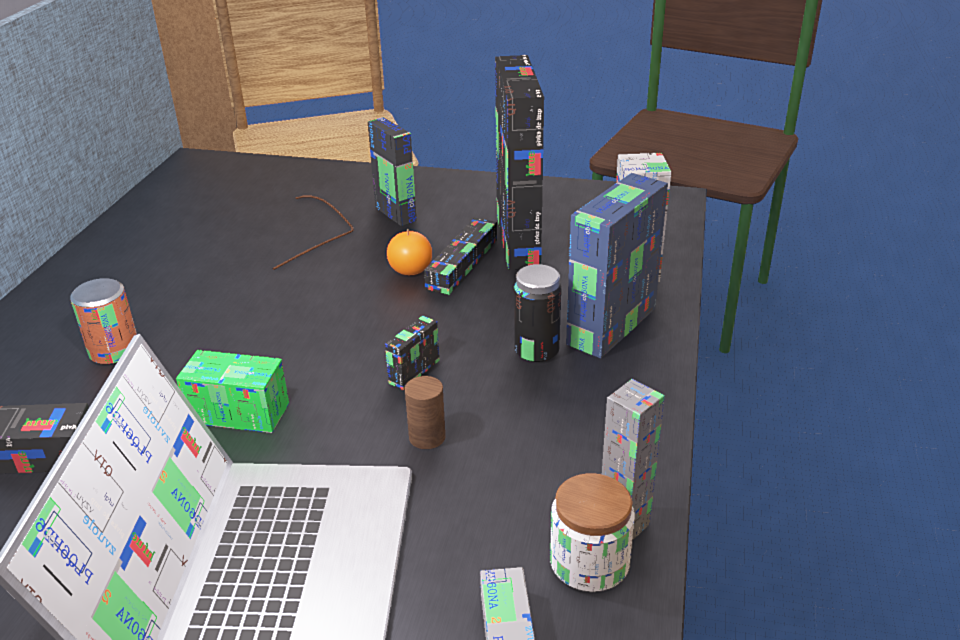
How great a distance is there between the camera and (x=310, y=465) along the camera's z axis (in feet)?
3.868

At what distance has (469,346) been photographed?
1.404m

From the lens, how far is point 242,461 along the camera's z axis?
1.205 meters

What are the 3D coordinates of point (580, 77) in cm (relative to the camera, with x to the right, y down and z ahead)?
(44.7, -107.8, 413.6)

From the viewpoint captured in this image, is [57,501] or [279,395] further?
[279,395]

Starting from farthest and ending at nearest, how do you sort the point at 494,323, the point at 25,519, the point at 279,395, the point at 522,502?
the point at 494,323 > the point at 279,395 > the point at 522,502 > the point at 25,519

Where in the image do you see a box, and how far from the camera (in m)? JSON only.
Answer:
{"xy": [634, 445], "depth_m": 0.990}

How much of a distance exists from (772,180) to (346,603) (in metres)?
1.631

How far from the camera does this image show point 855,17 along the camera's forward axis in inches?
188.05

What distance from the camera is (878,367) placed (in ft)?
7.745

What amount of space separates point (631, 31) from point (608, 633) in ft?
13.581

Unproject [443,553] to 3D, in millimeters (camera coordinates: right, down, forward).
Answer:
(-42, 269, 1070)

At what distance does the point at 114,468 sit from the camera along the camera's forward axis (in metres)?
0.970

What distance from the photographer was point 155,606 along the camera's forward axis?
0.970 meters

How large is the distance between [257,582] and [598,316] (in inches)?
23.45

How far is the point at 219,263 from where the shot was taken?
1.623 m

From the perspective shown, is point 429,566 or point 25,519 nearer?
point 25,519

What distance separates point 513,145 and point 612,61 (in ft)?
9.979
